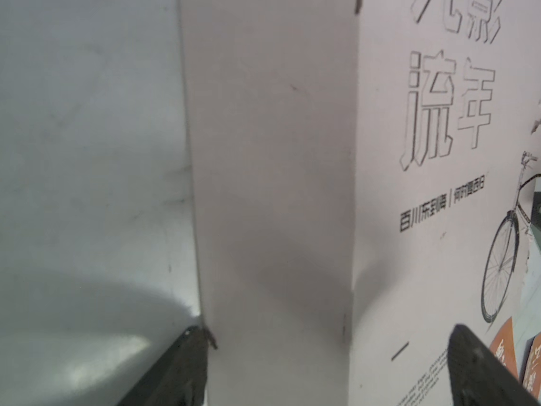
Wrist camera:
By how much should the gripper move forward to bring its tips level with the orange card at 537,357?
18.2 centimetres
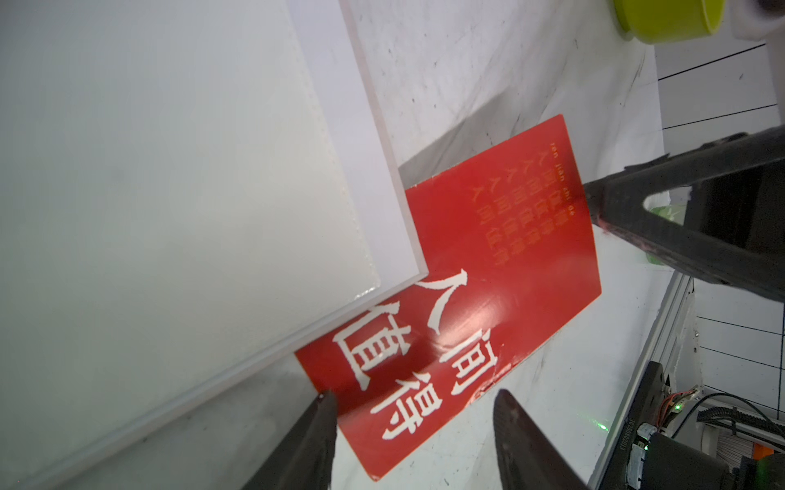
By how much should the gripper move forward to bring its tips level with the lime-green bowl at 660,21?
18.7 centimetres
